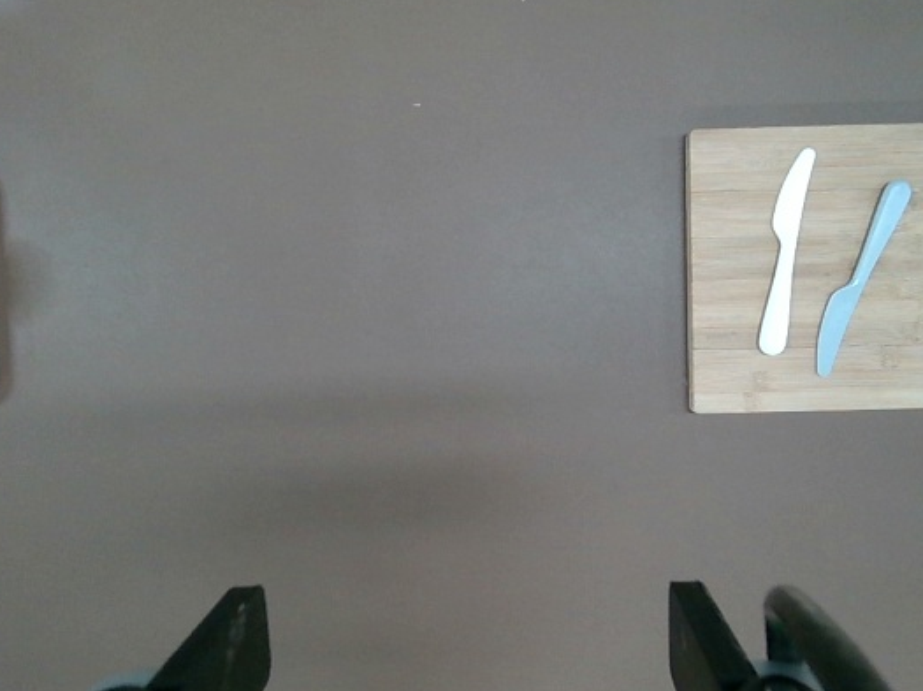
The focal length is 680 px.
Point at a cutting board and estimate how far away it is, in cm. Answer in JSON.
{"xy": [916, 350], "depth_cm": 57.6}
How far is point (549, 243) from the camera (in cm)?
58.5
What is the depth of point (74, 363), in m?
0.598
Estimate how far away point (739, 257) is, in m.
0.569
